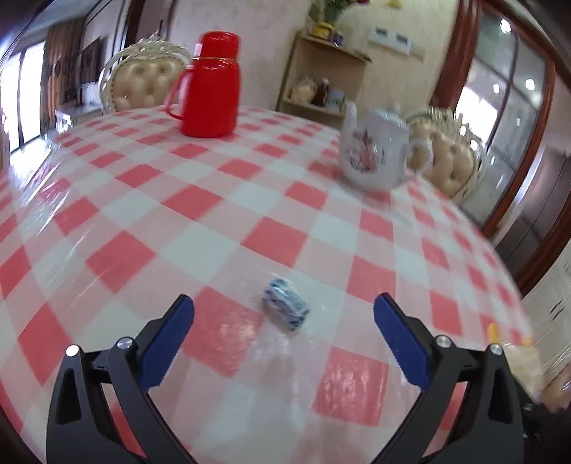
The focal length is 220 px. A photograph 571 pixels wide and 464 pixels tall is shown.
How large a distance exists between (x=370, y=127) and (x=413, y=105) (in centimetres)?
99.1

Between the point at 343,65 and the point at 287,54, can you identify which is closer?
the point at 287,54

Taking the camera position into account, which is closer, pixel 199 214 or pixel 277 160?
pixel 199 214

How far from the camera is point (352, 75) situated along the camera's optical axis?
3.102 feet

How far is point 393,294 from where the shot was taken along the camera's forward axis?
8.06 inches

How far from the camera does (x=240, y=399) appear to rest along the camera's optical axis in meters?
0.108

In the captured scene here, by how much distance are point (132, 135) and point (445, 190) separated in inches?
48.48

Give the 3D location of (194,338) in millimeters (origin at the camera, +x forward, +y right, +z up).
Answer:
(131, -62, -72)

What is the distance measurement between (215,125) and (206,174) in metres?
0.169

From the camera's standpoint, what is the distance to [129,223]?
0.190 meters

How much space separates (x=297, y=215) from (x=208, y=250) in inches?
4.64

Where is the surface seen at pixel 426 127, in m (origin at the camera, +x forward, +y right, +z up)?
(0.869, 0.734, 0.556)

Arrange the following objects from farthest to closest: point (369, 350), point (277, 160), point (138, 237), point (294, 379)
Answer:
point (277, 160), point (138, 237), point (369, 350), point (294, 379)

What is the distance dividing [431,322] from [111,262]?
32.3 cm

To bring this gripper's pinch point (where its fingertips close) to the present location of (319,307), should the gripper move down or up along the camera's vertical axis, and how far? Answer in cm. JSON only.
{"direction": "down", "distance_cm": 2.6}

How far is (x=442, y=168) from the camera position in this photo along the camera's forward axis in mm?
845

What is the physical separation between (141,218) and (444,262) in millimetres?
412

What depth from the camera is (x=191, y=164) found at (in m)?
0.308

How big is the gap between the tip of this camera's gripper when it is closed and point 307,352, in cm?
5.5

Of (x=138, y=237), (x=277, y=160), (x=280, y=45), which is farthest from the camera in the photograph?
(x=280, y=45)

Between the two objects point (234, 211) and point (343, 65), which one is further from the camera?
point (343, 65)

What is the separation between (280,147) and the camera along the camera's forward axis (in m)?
0.437

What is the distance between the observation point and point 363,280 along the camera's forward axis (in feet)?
0.692

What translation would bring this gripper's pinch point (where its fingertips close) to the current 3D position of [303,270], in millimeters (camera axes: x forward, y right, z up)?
(73, 17, 1)

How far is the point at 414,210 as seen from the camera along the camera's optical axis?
0.378m

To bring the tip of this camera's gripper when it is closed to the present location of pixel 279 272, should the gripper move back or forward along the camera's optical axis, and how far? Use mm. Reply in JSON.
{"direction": "forward", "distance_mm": 65}

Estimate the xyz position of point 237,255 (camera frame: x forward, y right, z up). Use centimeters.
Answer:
(20.0, -4.3, -1.9)
